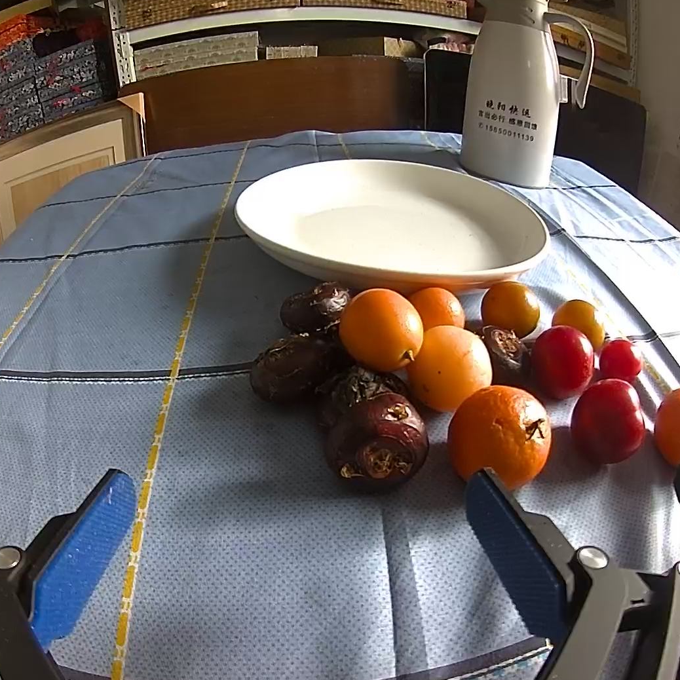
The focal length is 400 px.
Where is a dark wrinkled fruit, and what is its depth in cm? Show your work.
Pixel: (376, 449)
Endpoints: (334, 471), (421, 418)
Size in the image = √((421 - 334)² + (471 - 418)²) = 102 px
Real size ≈ 3.9 cm
Distance from the camera = focal length × real size / size in the image = 400 × 3.9 / 102 = 15.3 cm
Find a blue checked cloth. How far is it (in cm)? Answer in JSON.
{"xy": [336, 632], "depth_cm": 11.9}
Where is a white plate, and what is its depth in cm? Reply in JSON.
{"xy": [361, 224], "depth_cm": 33.6}
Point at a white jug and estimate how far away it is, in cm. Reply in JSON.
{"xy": [514, 94], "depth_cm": 38.0}
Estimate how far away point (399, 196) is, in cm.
38.6
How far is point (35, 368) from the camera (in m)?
0.231
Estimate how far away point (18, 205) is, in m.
1.040
